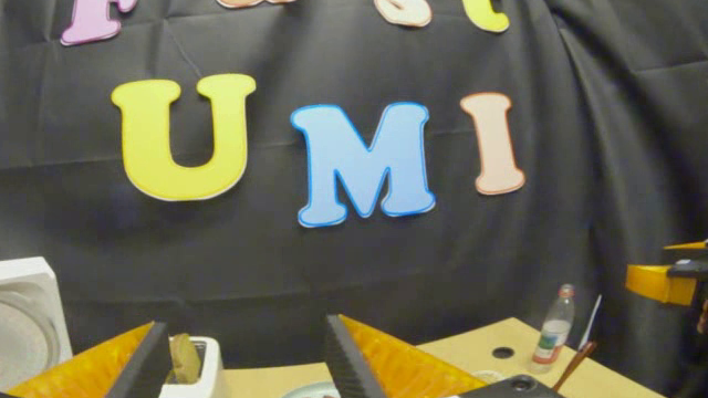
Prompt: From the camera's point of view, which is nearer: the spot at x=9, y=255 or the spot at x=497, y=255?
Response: the spot at x=9, y=255

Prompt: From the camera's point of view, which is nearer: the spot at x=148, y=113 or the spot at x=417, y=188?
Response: the spot at x=148, y=113

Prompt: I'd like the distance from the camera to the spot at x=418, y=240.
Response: 36.1in

